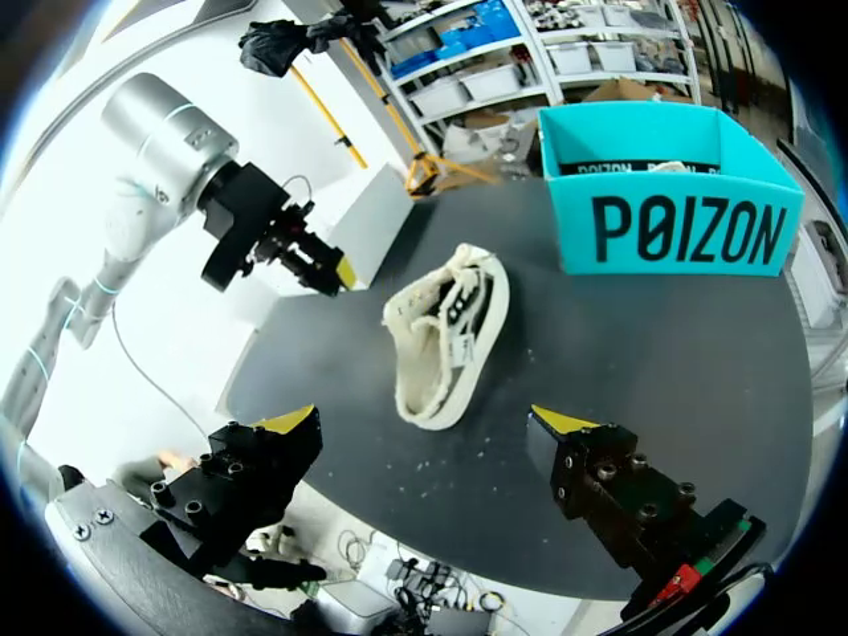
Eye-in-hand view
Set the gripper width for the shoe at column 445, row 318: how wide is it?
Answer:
~14 centimeters
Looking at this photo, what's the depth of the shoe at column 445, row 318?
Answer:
~29 centimeters
